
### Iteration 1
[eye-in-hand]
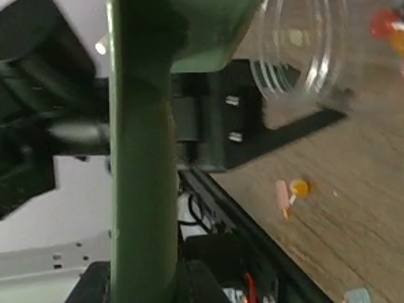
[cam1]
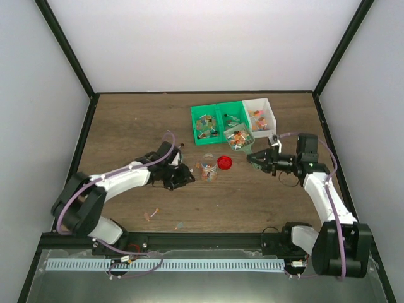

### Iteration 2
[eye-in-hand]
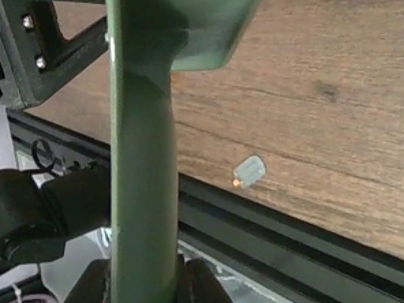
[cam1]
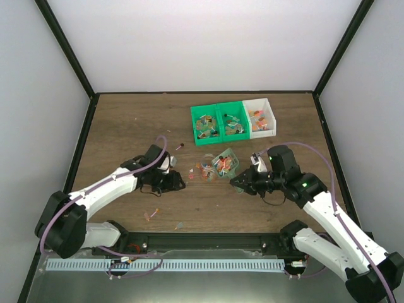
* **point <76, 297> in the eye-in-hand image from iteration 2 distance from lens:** 7.7 centimetres
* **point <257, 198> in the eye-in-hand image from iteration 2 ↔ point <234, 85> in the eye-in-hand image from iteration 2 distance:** 8.0 centimetres
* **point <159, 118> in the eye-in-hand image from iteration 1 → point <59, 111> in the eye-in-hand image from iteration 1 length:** 27.5 centimetres
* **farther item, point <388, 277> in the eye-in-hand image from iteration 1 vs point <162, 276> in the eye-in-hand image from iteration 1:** Point <388, 277> in the eye-in-hand image from iteration 1
